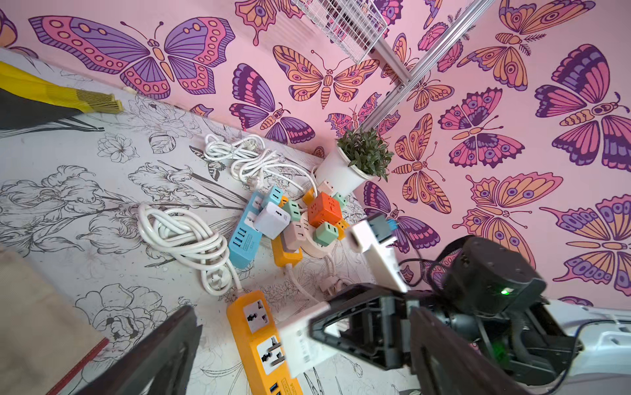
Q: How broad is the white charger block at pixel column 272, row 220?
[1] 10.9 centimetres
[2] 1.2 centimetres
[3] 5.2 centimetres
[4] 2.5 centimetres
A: 3
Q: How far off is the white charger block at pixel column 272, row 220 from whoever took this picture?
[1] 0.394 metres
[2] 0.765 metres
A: 1
